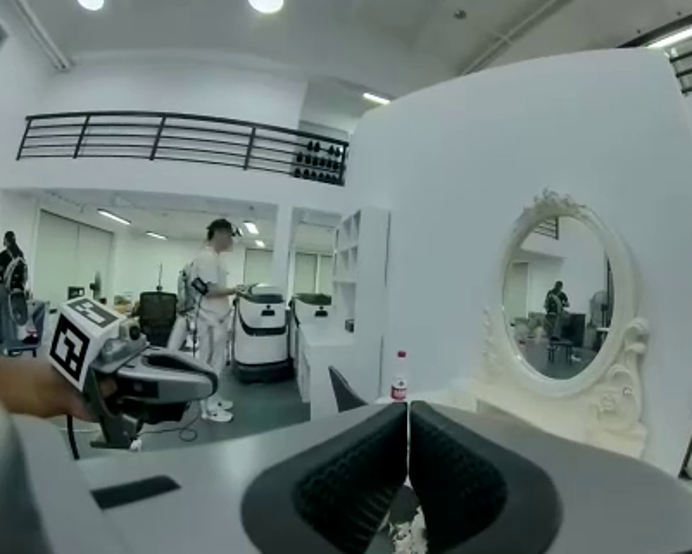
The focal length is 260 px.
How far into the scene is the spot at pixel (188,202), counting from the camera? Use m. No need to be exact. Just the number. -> 4.57
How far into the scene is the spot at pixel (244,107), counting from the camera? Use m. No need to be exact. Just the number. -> 4.61
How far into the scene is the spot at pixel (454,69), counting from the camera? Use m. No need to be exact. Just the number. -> 5.19
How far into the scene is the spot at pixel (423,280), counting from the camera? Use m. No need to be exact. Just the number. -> 1.62
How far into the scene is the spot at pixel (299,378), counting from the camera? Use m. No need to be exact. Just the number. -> 3.11
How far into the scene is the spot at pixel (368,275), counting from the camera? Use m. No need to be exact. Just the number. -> 2.27
